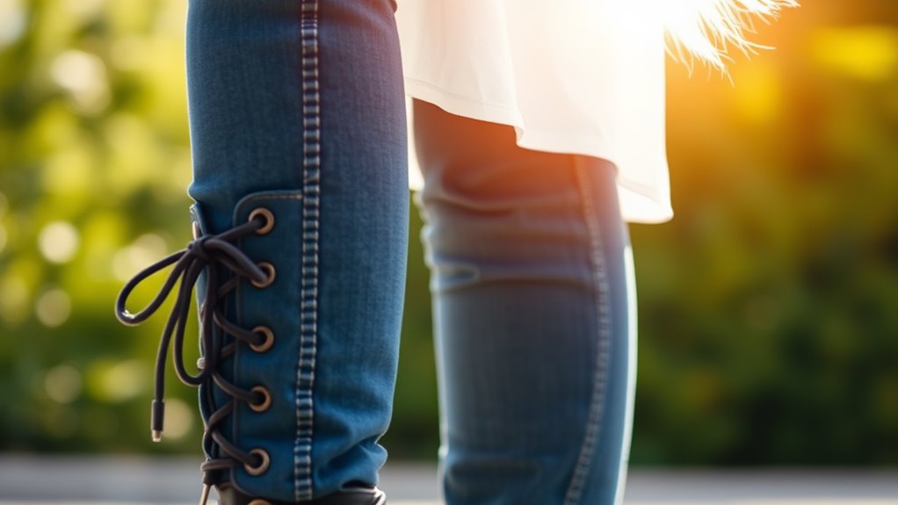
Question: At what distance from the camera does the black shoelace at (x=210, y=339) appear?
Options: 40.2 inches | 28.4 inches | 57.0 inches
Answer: 40.2 inches

